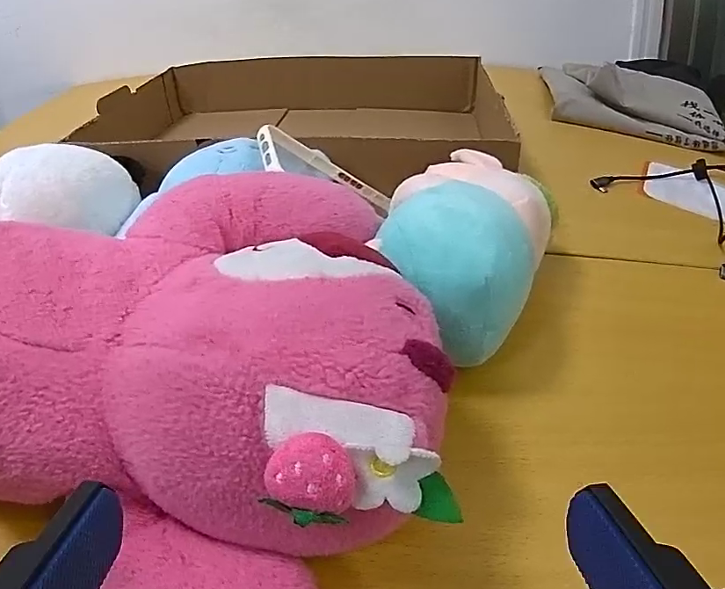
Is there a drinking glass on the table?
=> No.
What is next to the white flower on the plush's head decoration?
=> A pink strawberry.
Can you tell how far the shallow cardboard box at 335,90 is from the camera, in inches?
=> 28.5
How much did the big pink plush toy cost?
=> The photo can't show that.
